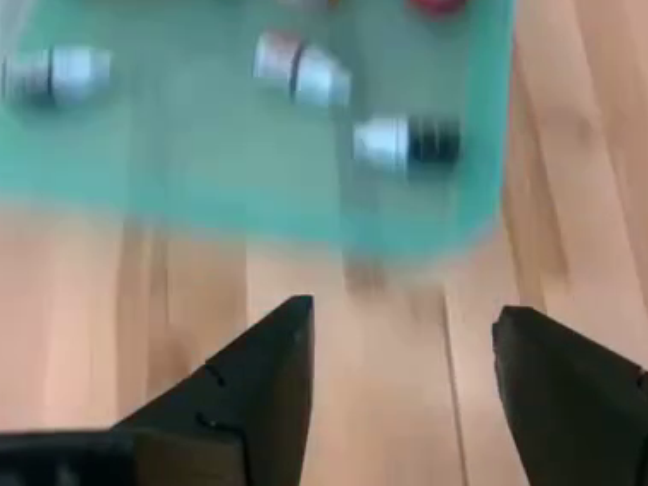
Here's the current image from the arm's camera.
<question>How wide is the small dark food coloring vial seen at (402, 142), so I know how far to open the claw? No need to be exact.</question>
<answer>A grasp on the small dark food coloring vial seen at (402, 142) requires a jaw opening of about 28 mm.</answer>
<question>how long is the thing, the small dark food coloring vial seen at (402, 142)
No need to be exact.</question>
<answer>The real-world length of the small dark food coloring vial seen at (402, 142) comes to approximately 52 mm.</answer>
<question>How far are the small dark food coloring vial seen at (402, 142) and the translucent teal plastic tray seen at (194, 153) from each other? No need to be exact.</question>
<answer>The 3D distance between the small dark food coloring vial seen at (402, 142) and the translucent teal plastic tray seen at (194, 153) comes to 103 mm.</answer>
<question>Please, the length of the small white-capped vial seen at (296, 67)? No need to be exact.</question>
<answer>The span of the small white-capped vial seen at (296, 67) along its longest direction is 55 mm.</answer>
